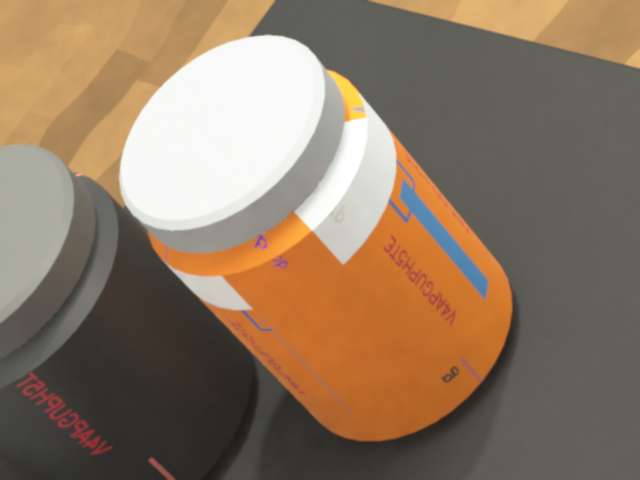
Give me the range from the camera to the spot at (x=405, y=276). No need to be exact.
72 cm.
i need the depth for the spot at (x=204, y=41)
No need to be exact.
251 cm.
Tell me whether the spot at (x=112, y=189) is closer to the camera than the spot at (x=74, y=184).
No.
